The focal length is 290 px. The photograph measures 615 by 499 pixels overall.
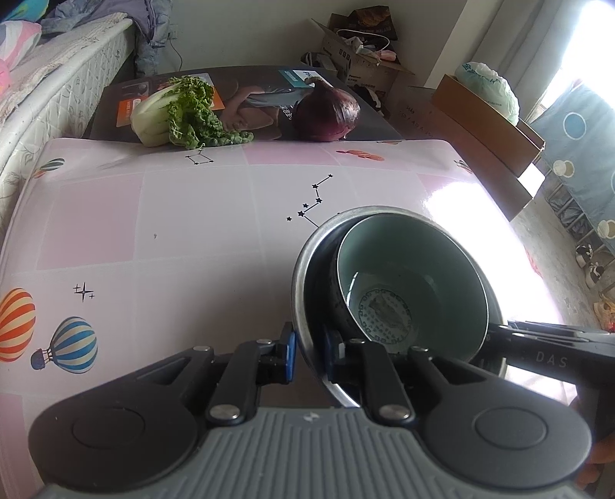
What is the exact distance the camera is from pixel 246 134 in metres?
0.353

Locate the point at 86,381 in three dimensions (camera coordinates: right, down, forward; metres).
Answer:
(-0.147, 0.078, 0.134)

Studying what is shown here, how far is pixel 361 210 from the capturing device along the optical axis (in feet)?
0.608

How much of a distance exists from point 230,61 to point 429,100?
3.693 feet

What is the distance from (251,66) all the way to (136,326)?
626 millimetres

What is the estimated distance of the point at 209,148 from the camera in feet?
1.007

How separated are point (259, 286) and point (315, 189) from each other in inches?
4.62

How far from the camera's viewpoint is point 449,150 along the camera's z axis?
0.446 metres

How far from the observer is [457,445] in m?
0.045

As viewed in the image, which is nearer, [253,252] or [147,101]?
[253,252]

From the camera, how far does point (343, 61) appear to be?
3.934 feet

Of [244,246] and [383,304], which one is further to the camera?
[244,246]

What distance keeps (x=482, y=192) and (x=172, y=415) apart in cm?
46.5

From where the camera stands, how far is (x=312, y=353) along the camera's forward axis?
0.414 feet

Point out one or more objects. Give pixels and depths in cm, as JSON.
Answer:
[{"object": "leafy cabbage", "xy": [180, 111], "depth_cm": 29.1}, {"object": "pale green ceramic bowl", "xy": [411, 276], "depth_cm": 20.2}, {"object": "larger steel bowl", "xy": [303, 268], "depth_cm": 15.2}, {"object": "red onion", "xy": [327, 114], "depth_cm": 36.1}]

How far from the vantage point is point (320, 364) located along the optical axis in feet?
0.407

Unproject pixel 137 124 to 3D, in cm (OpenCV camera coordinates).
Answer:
(-21.6, -17.4, 28.1)
